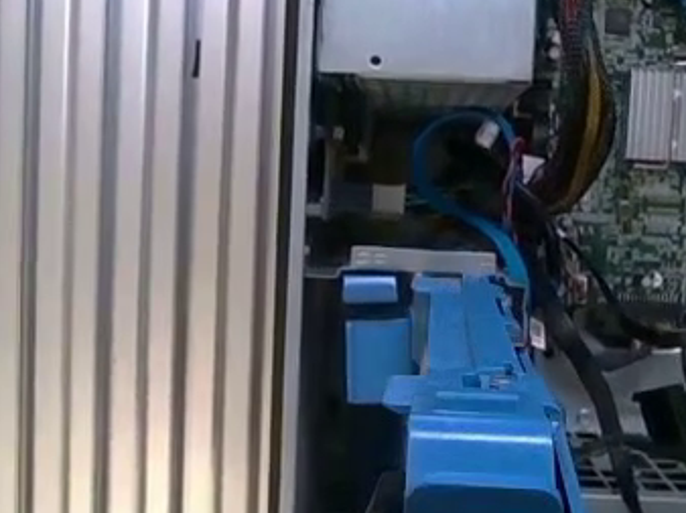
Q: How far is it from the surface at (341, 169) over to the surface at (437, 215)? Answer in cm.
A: 5.3 cm or so.
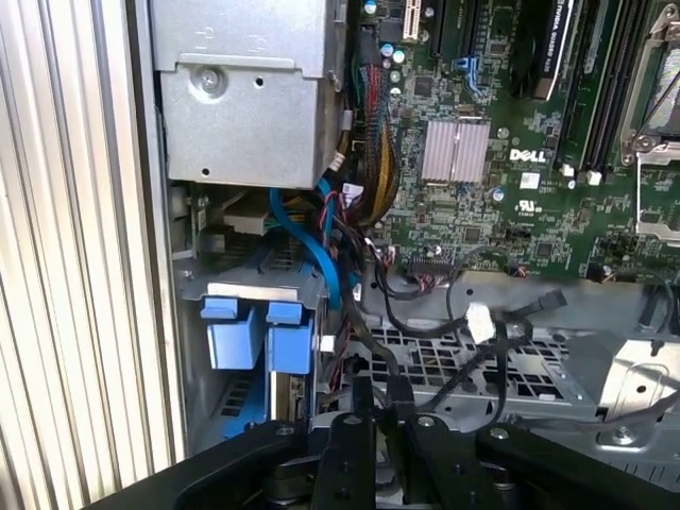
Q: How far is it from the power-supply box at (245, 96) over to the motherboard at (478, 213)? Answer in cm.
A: 21.3 cm or so.
